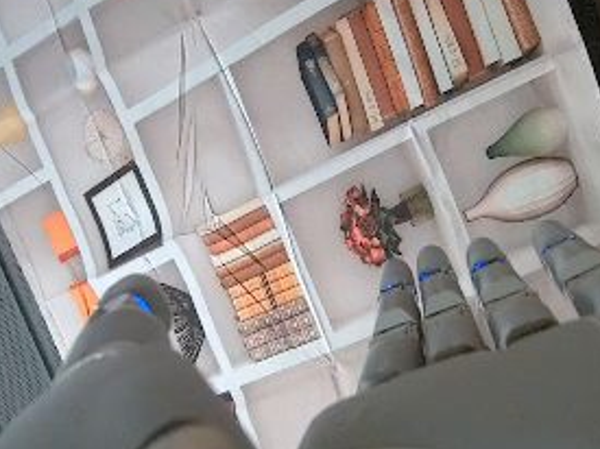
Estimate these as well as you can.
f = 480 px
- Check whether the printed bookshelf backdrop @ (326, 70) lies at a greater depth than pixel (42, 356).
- No.
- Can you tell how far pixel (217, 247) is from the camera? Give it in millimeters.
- I'd say 663 millimeters.
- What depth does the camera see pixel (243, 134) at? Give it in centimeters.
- It's about 63.4 centimeters away.
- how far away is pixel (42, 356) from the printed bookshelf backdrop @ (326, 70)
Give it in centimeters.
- It comes to 146.8 centimeters.
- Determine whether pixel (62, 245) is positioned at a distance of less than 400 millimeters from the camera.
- No.
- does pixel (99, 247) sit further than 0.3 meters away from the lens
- Yes.
